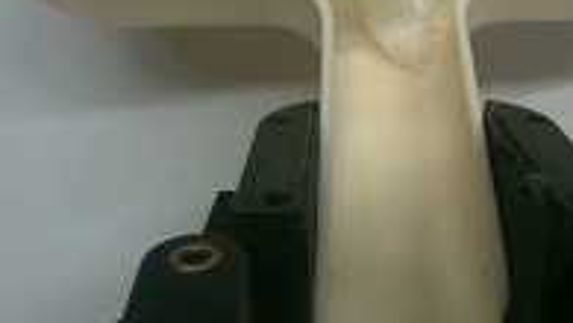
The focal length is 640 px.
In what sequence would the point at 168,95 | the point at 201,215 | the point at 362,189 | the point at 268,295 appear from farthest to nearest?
the point at 168,95
the point at 201,215
the point at 362,189
the point at 268,295

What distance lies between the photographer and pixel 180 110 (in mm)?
173

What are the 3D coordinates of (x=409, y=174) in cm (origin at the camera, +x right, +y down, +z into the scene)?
(1.9, 0.2, 9.9)

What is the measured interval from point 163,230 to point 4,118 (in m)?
0.061

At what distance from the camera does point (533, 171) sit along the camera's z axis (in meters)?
0.076

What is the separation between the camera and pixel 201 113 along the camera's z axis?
17.2 centimetres

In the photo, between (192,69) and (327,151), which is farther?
(192,69)

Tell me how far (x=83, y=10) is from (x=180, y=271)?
3.03 inches

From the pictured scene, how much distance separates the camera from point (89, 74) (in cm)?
18.5

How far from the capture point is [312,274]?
0.080 metres

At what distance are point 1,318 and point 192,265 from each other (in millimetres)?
96

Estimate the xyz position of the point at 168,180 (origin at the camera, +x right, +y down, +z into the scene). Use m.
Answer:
(-0.029, 0.005, 0.162)

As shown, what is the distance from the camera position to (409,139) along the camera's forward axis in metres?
0.102

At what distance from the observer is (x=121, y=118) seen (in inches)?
6.87

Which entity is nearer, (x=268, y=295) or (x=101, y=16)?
(x=268, y=295)

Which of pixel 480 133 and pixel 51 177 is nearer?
pixel 480 133

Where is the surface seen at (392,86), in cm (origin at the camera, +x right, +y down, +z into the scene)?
(1.9, -1.3, 11.0)

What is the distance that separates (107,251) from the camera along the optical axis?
0.502 feet

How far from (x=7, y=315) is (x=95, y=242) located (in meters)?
0.024

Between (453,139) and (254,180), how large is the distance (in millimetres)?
36

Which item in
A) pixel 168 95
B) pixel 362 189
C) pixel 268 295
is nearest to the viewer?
pixel 268 295

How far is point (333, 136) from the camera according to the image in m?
0.101
